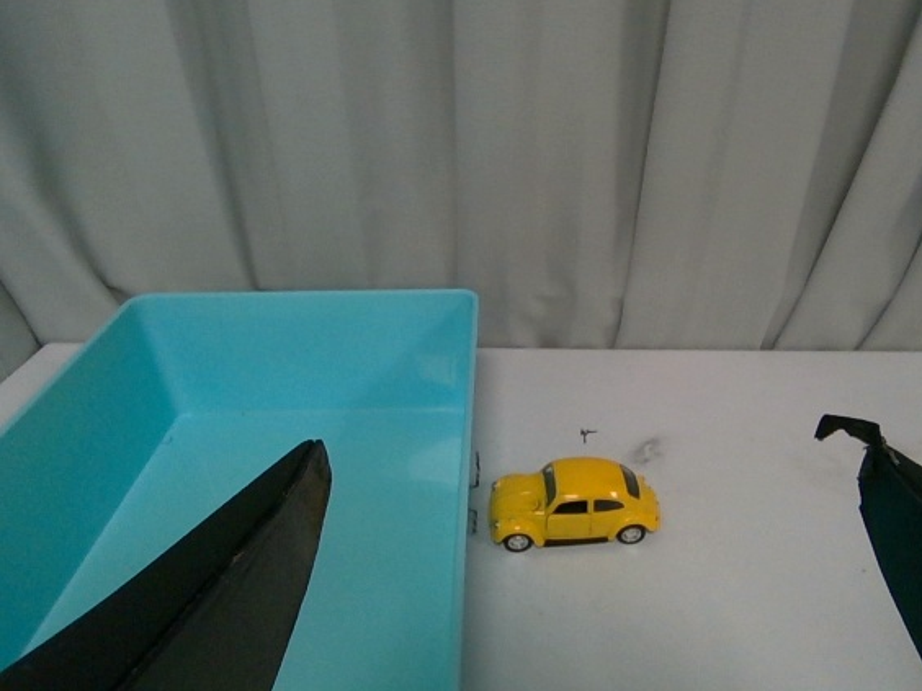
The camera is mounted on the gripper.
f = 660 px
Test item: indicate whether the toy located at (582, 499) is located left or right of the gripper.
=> right
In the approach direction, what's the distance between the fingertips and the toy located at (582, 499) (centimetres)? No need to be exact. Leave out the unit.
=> 20
